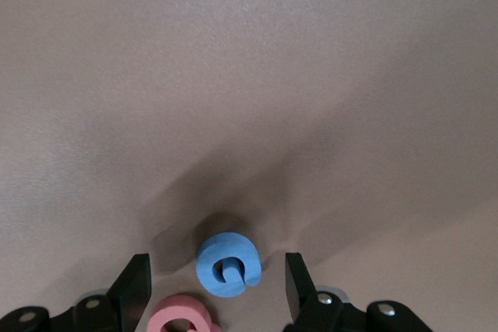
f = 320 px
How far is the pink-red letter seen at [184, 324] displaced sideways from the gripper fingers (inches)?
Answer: 0.7 left
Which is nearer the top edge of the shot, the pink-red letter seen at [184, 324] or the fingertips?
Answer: The fingertips
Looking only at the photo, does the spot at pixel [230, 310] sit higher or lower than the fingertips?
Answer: Lower
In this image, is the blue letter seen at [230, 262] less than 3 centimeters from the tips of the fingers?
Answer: Yep
